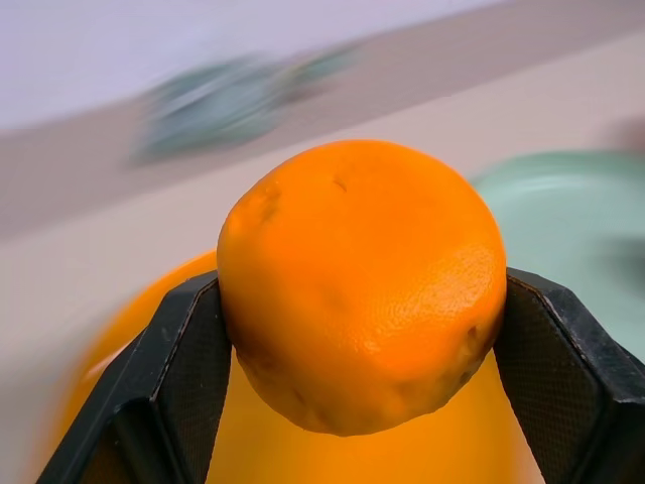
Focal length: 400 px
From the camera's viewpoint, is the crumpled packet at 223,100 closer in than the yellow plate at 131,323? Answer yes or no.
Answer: no
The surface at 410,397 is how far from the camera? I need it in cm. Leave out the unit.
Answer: 7.2
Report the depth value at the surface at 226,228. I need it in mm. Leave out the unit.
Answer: 85
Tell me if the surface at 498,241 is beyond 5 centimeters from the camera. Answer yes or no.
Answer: yes
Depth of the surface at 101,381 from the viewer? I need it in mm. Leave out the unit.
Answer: 61
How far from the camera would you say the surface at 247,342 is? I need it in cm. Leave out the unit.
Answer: 8.0
